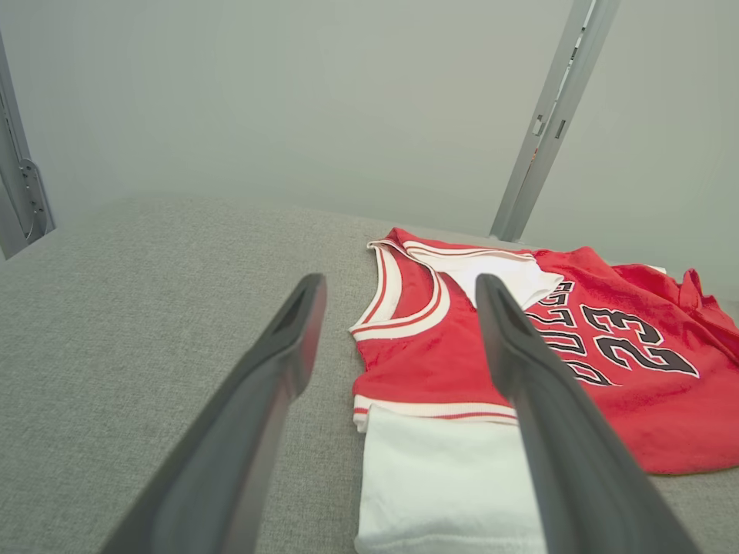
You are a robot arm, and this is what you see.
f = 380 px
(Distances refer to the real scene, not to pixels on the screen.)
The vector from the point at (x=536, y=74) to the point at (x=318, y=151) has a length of 42 centimeters.
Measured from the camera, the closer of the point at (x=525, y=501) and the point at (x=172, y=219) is the point at (x=525, y=501).
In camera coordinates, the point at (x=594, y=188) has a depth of 75 centimeters.
